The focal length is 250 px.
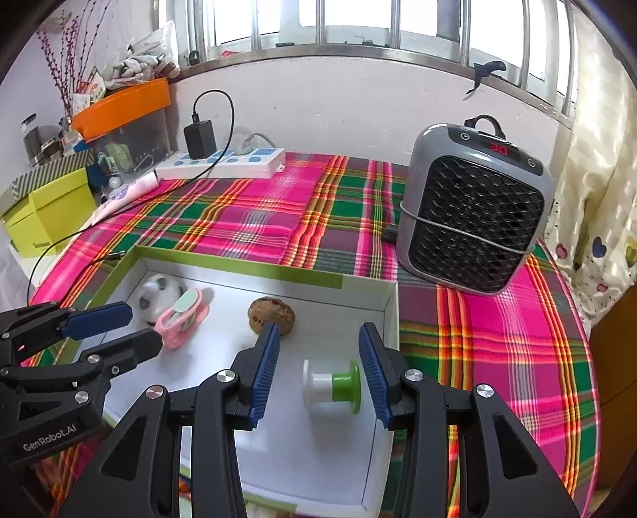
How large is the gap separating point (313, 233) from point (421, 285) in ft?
0.39

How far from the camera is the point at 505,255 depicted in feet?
0.47

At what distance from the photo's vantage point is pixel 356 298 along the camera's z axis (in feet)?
0.58

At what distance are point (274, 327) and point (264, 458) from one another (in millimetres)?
85

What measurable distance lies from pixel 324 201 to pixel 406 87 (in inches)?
11.66

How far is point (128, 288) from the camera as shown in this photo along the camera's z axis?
18.8 centimetres

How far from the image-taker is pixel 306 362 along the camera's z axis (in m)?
0.15

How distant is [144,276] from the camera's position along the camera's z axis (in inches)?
8.24

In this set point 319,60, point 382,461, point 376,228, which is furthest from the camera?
point 319,60

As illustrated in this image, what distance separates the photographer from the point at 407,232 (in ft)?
0.59

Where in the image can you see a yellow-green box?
(48, 213)

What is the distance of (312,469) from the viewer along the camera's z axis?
10.6 centimetres

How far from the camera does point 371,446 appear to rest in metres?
0.11

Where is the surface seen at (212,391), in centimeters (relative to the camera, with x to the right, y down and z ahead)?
(-3.4, 4.0, 6.7)

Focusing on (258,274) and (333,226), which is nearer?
(258,274)

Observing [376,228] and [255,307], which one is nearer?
[255,307]

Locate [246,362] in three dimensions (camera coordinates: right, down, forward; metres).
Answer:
(-0.027, 0.037, 0.087)

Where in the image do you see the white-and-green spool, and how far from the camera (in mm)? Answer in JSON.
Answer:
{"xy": [333, 385], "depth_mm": 123}

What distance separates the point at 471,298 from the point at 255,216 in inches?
9.61
